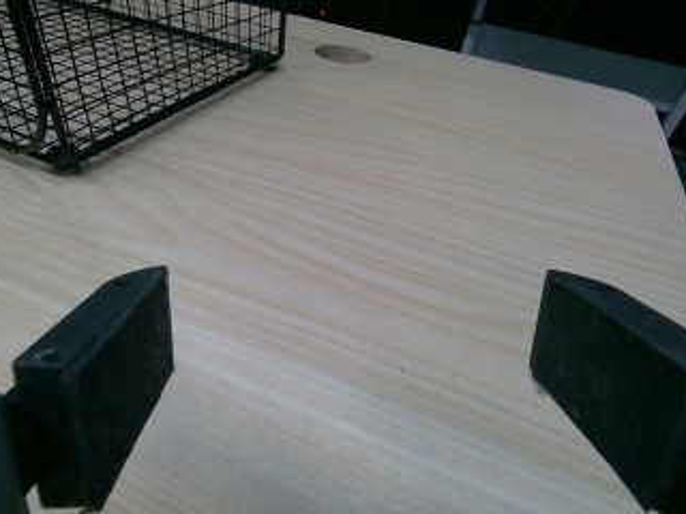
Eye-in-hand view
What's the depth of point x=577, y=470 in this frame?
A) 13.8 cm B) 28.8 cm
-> A
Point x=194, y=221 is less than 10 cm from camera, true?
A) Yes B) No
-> B
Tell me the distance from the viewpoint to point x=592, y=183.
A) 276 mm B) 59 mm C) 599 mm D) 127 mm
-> A
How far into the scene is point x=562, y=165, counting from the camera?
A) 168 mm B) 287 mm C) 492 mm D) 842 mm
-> B
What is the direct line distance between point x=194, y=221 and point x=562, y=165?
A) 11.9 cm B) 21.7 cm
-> B
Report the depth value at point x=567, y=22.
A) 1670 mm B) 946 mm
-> A
